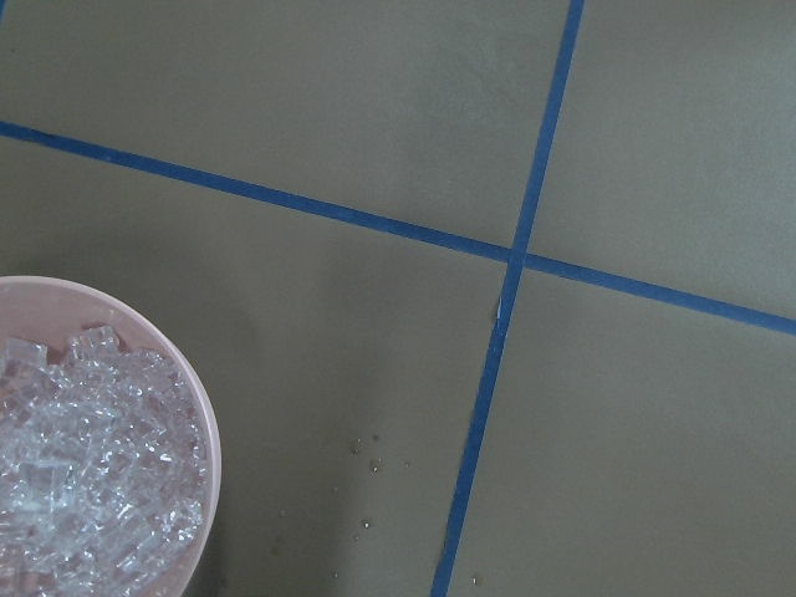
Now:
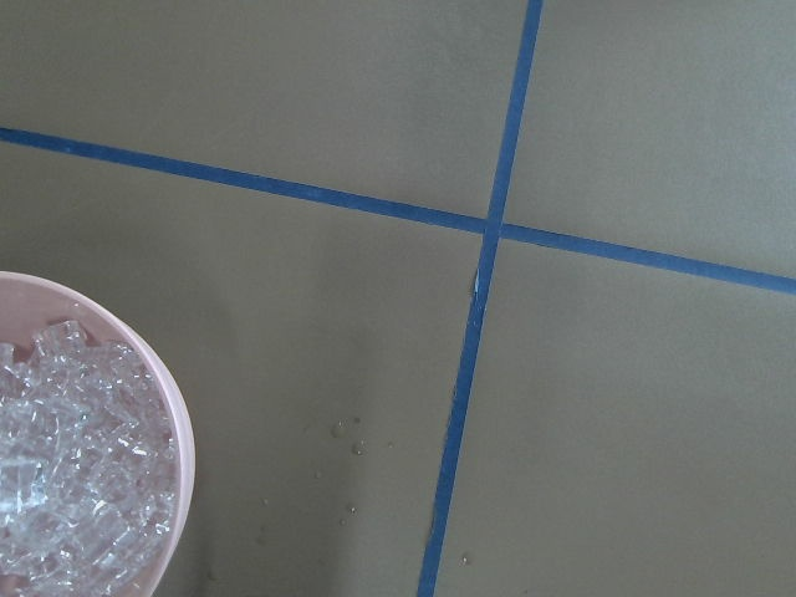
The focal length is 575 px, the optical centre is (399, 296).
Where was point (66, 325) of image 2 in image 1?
[101, 330]
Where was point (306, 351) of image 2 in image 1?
[330, 367]
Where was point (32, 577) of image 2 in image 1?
[56, 576]
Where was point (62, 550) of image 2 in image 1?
[86, 551]
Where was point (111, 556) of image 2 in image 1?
[134, 560]
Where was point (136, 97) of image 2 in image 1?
[177, 111]
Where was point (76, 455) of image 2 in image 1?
[105, 459]
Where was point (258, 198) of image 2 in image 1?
[290, 216]
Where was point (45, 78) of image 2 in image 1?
[90, 88]
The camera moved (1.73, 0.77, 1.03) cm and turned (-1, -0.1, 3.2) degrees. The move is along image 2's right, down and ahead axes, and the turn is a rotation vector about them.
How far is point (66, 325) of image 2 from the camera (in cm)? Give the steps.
Same point in image 1: (101, 330)
Lens distortion: small
Without the rotation = (101, 330) rotated by (1, 0.1, -3.2) degrees = (105, 336)
Parallax in x = 105 - 66 = 39 px
Pixels from centre = 105 - 399 = -294 px
Depth = (focal length * move right - pixels from centre * move ahead) / parallax = (575 * 1.73 - (-294) * 1.03) / 39 = (994.75 - (-302.82)) / 39 = 1297.57 / 39 = 33.3 cm
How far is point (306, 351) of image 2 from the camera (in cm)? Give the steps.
Same point in image 1: (330, 367)
Lens distortion: small
Without the rotation = (330, 367) rotated by (1, 0.1, -3.2) degrees = (335, 361)
Parallax in x = 335 - 306 = 29 px
Pixels from centre = 335 - 399 = -64 px
Depth = (focal length * move right - pixels from centre * move ahead) / parallax = (575 * 1.73 - (-64) * 1.03) / 29 = (994.75 - (-65.92)) / 29 = 1060.67 / 29 = 36.6 cm
